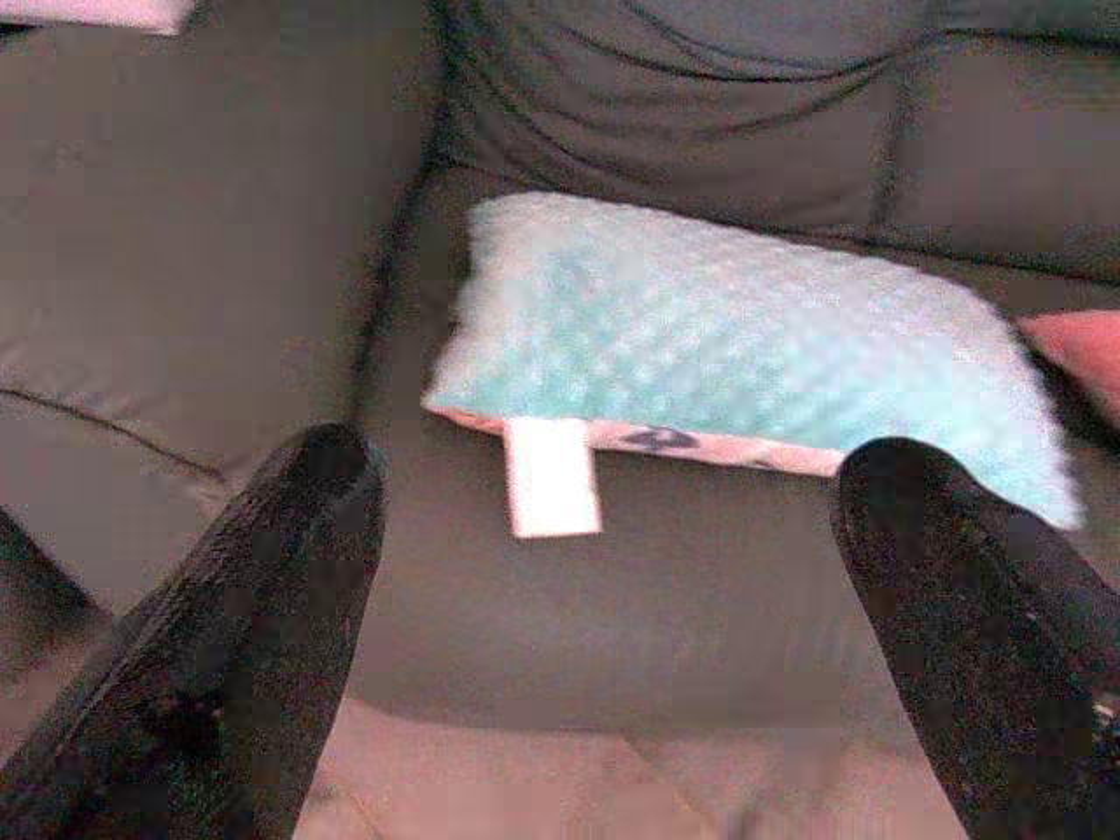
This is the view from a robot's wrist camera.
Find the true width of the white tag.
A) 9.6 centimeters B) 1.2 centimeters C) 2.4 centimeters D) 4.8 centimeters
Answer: D
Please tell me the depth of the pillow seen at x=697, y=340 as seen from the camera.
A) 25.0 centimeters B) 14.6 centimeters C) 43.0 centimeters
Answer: C
